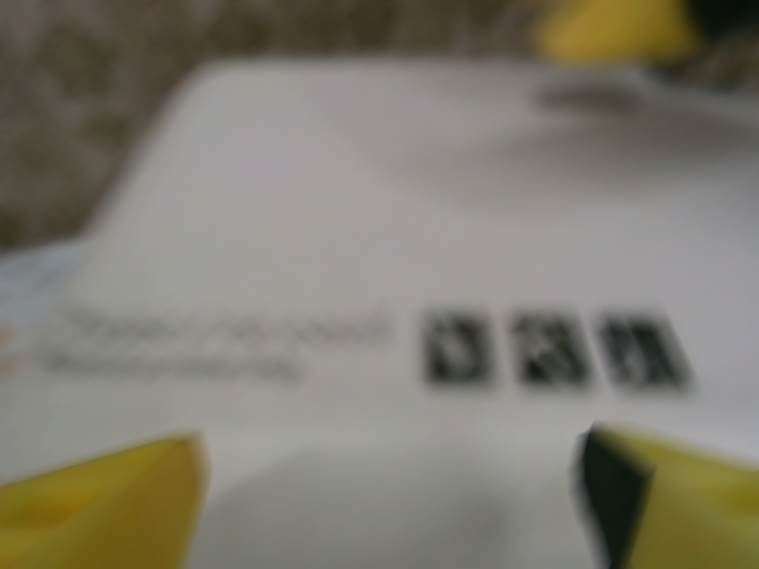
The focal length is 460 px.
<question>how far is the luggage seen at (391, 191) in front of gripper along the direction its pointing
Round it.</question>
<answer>12 cm</answer>
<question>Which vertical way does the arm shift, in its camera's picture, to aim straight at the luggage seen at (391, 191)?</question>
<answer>up</answer>
